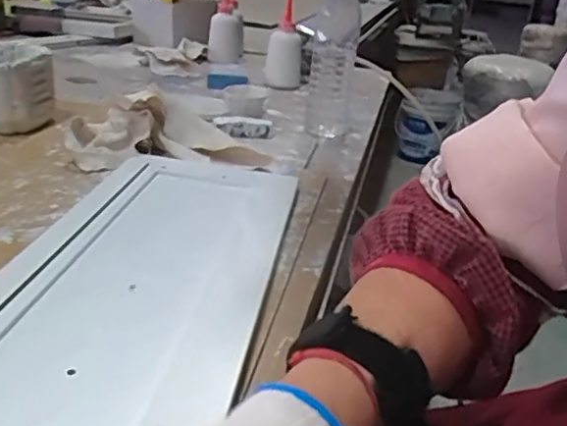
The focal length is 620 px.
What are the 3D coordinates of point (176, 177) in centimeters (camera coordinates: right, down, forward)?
(-10.6, -3.5, 60.6)

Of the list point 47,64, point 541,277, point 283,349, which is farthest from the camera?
point 47,64

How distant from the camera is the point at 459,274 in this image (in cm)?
29.1

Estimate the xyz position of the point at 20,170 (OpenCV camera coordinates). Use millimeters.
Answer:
(-265, -43, 615)

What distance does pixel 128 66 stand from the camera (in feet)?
3.79

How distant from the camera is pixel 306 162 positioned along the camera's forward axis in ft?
2.39

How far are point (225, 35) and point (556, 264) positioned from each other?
1.07 metres

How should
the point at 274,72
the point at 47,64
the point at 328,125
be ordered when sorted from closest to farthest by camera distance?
the point at 47,64 → the point at 328,125 → the point at 274,72

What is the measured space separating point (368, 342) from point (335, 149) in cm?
56.0

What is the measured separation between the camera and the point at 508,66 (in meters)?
2.56

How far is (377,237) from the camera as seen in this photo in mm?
330

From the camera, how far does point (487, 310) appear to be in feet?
0.95

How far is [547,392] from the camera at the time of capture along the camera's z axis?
36.6 cm

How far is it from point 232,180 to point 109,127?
16.6 centimetres

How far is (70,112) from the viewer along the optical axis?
0.81 m

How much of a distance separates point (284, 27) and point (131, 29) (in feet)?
1.56

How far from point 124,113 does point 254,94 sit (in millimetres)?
216

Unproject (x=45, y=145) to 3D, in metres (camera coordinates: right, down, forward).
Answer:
(-0.272, -0.077, 0.698)

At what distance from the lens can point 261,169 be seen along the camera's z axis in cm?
66.9

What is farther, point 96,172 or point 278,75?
point 278,75

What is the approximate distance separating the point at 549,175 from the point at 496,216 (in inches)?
1.17

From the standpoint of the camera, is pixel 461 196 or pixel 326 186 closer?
pixel 461 196

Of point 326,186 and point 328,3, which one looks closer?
point 326,186
